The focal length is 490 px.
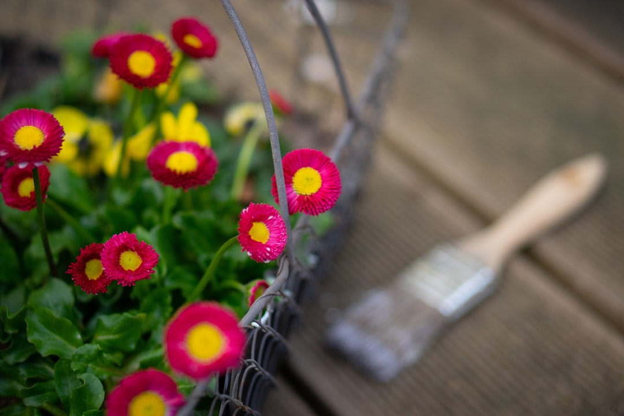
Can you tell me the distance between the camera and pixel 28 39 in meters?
0.69

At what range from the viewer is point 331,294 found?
559 mm

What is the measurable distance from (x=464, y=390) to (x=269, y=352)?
0.23 meters

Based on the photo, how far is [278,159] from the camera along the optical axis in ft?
0.92

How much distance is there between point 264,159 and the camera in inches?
22.3

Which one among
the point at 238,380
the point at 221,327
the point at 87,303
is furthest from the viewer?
the point at 87,303

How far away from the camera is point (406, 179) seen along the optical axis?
0.69 metres

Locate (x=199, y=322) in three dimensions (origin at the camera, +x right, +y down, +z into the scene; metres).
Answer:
(-0.05, 0.05, 0.22)

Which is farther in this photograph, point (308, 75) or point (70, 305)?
point (308, 75)

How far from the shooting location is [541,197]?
0.62 meters

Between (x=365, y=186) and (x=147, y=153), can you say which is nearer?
(x=147, y=153)

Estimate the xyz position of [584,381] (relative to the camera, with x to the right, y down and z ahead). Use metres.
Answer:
(0.28, 0.18, 0.50)

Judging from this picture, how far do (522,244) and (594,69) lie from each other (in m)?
0.45

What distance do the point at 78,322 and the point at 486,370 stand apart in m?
0.39

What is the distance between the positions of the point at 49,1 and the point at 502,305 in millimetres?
831

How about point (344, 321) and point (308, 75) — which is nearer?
point (344, 321)

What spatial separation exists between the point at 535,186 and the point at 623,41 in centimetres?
44

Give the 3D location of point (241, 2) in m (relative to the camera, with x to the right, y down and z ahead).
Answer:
(-0.13, -0.38, 0.90)

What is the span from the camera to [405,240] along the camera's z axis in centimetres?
62

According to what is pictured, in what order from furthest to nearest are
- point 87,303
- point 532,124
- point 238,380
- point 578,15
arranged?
point 578,15 > point 532,124 > point 87,303 > point 238,380

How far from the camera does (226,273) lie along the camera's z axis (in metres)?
0.39

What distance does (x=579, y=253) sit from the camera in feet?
2.02

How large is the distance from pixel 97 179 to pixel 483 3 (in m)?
0.81
